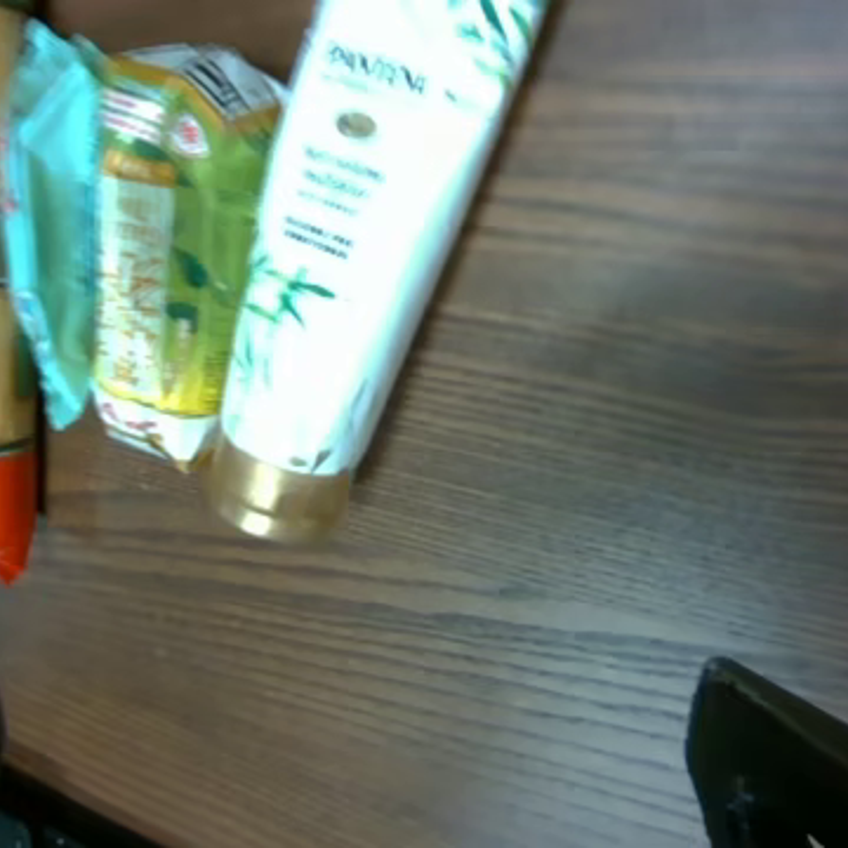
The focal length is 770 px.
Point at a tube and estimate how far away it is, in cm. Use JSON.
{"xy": [408, 62], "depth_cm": 20.8}
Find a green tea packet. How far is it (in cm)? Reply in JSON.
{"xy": [53, 142], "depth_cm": 25.4}
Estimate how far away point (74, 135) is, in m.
0.26
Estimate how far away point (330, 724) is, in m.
0.32
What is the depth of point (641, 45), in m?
0.20
